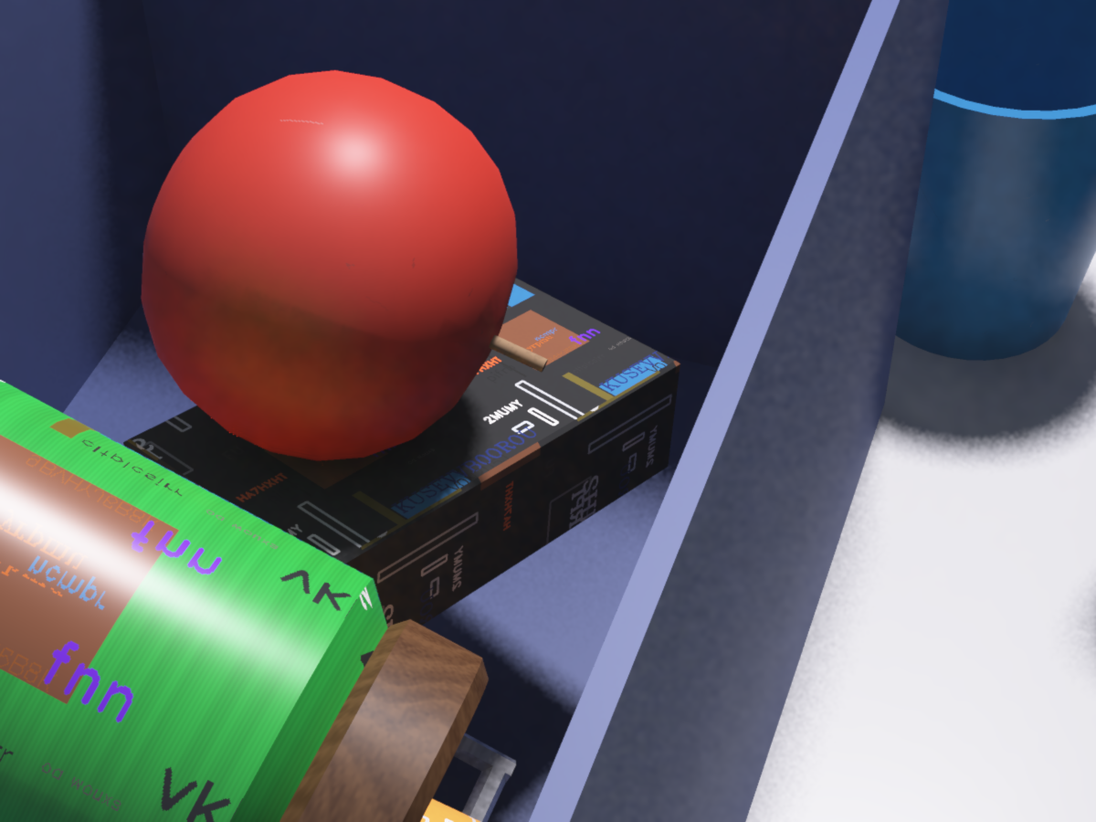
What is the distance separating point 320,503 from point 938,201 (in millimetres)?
198

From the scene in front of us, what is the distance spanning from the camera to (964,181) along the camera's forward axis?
47.2 cm

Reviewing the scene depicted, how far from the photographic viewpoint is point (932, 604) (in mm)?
468

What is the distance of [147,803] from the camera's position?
0.236 m

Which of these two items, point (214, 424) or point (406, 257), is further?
point (214, 424)

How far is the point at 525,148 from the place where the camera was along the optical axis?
48.8 cm

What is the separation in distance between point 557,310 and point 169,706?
0.186 m

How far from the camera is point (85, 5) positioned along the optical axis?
1.547ft

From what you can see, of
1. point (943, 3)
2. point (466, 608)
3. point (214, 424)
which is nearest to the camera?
point (214, 424)

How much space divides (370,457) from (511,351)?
0.035 metres

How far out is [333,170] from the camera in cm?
32.2

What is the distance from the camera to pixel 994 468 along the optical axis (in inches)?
19.57

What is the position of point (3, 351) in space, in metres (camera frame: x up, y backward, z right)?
(0.014, -0.473, -0.128)

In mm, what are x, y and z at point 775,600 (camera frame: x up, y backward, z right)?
(-36, -382, 43)

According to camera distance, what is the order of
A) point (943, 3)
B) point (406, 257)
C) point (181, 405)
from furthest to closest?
point (181, 405) → point (943, 3) → point (406, 257)

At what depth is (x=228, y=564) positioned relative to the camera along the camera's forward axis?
0.251 m

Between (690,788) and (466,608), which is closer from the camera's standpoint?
(690,788)

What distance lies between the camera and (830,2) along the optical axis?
0.429 meters

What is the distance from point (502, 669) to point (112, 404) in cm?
13.1

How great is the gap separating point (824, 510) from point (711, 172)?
0.091 metres

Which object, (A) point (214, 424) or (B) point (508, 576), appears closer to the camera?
(A) point (214, 424)

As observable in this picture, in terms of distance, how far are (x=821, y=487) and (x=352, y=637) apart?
0.590ft

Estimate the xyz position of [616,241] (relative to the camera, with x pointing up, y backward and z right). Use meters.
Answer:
(0.042, -0.499, 0.017)
